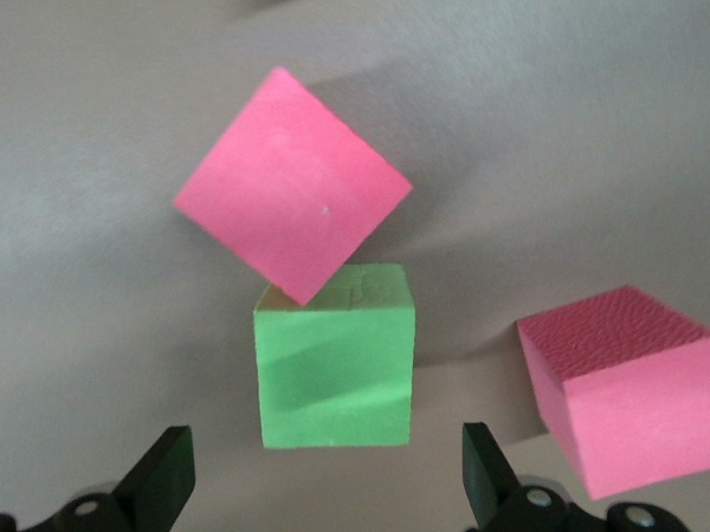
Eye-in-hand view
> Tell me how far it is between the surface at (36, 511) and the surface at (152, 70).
26.0 centimeters
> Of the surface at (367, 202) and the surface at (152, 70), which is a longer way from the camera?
The surface at (152, 70)
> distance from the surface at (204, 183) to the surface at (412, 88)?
10.2 centimeters
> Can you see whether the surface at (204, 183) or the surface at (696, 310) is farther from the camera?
The surface at (696, 310)
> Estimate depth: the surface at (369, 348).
17.0 centimeters
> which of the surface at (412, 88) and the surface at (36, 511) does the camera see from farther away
The surface at (36, 511)
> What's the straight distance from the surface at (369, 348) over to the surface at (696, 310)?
17.4 centimeters
